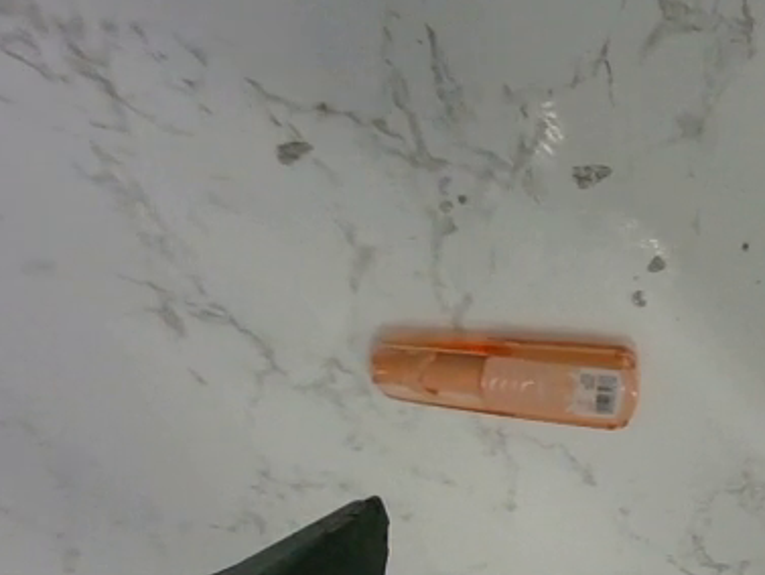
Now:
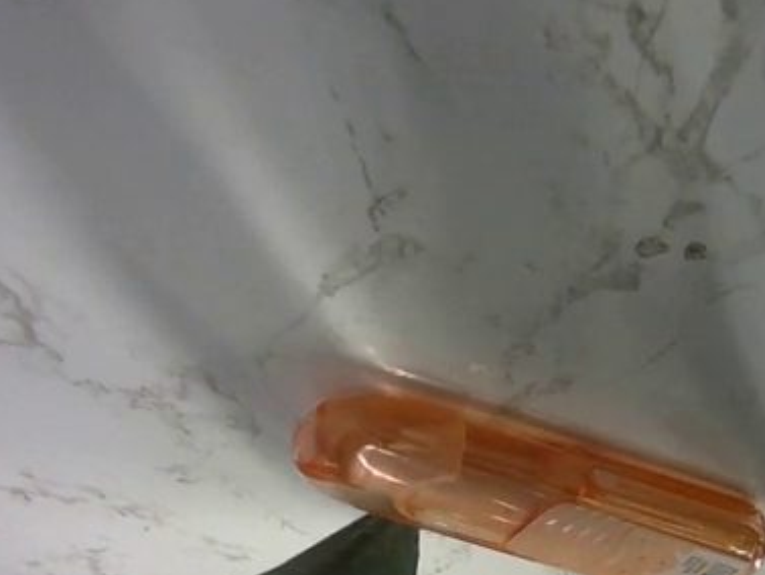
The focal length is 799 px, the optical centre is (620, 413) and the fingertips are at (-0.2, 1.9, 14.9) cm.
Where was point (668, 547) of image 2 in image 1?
[562, 370]
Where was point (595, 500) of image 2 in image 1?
[510, 353]
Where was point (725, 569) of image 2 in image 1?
[608, 379]
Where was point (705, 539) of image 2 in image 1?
[586, 361]
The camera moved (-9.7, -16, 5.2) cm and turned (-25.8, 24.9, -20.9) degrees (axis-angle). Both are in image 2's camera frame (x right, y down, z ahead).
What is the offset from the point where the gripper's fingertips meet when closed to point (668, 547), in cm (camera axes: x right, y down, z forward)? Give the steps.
Match in image 1: (562, 370)
Lens distortion: small
Corrected for the turn = (562, 370) rotated by (25.8, -24.9, 20.9) degrees = (244, -166)
Parallax in y = -166 − 547 = -713 px
Pixels from centre = -166 − 413 = -579 px
Depth = (focal length × move down − pixels from centre × move ahead) ÷ parallax = (799 × (-16) − (-579) × 5.2) ÷ (-713) = (-12784 − (-3010.8)) ÷ (-713) = -9773.2 ÷ (-713) = 13.7 cm
Right of the camera = (x − centre x) × depth ÷ focal length = (668 − 620) × 13.7 ÷ 799 = 0.8 cm
Down from the camera = (y − centre y) × depth ÷ focal length = (547 − 413) × 13.7 ÷ 799 = 2.3 cm
From the fingertips = (right, down, depth) − fingertips = (0.8, 2.3, 13.7) − (-0.2, 1.9, 14.9) = (1.0, 0.4, -1.2) cm
Between the fingers? yes
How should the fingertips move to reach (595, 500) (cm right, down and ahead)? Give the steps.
Match in image 1: (510, 353)
Lens distortion: small
Corrected for the turn = (510, 353) rotated by (25.8, -24.9, 20.9) degrees = (174, -233)
Parallax in y = -233 − 500 = -733 px
Pixels from centre = -233 − 413 = -646 px
Depth = (focal length × move down − pixels from centre × move ahead) ÷ parallax = (799 × (-16) − (-646) × 5.2) ÷ (-733) = (-12784 − (-3359.2)) ÷ (-733) = -9424.8 ÷ (-733) = 12.9 cm
Right of the camera = (x − centre x) × depth ÷ focal length = (595 − 620) × 12.9 ÷ 799 = -0.4 cm
Down from the camera = (y − centre y) × depth ÷ focal length = (500 − 413) × 12.9 ÷ 799 = 1.4 cm
From the fingertips = (right, down, depth) − fingertips = (-0.4, 1.4, 12.9) − (-0.2, 1.9, 14.9) = (-0.2, -0.5, -2.0) cm
Between the fingers? no
